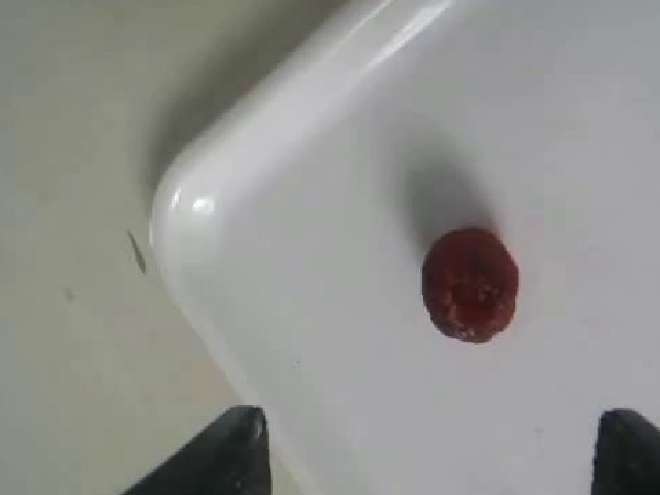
To line the hand up with the glossy white plastic tray located at <659, 128>, how far left or right, and how far up or down? Measure in cm. Just the number. Count right and up as positive.
+5.5, +4.7
From the fingertips, how far forward (along the gripper axis) is the glossy white plastic tray located at <659, 128>? Measure in cm. Just the number.
6.0
